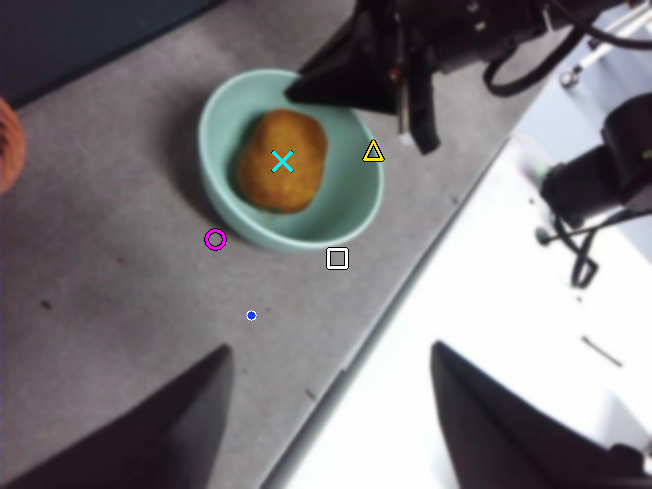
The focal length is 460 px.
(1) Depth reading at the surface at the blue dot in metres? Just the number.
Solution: 0.293
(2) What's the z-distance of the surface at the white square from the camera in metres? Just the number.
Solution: 0.338
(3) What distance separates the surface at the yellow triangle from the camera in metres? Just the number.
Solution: 0.314
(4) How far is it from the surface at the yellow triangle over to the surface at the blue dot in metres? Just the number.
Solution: 0.137
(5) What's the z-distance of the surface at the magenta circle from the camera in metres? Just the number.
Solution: 0.298
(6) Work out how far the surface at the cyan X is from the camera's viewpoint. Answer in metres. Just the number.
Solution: 0.283
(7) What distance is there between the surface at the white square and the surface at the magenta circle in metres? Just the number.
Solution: 0.090
